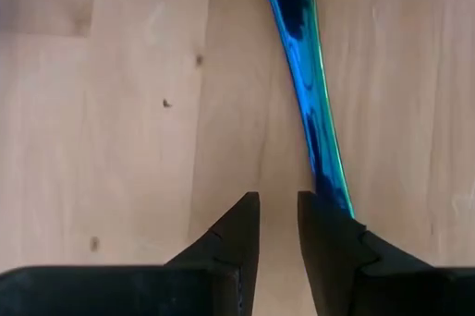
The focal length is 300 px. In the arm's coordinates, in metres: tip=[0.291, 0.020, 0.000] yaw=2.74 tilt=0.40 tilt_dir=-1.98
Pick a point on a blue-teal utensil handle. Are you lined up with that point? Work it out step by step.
Blue-teal utensil handle: pixel (302, 43)
Where the gripper would land: (279, 203)
Error right in the image: about 0.009 m
Error up in the image: about 0.065 m
Image right, in the arm's axes = (cos(yaw), sin(yaw)) = (cos(2.74), sin(2.74)) = (-0.920, 0.391)
Image up, in the arm's axes = (-sin(yaw), cos(yaw)) = (-0.391, -0.920)
Move = error right * image right + error up * image up = 0.009 * (-0.920, 0.391) + 0.065 * (-0.391, -0.920) = (-0.034, -0.056) m
Goal = tip + move = (0.291, 0.020) + (-0.034, -0.056) = (0.257, -0.036) m
Distance to move = sqrt((-0.034)^2 + (-0.056)^2) = 0.066 m
Lined up (within 0.02 m)? 0.066 >= 0.02, so no
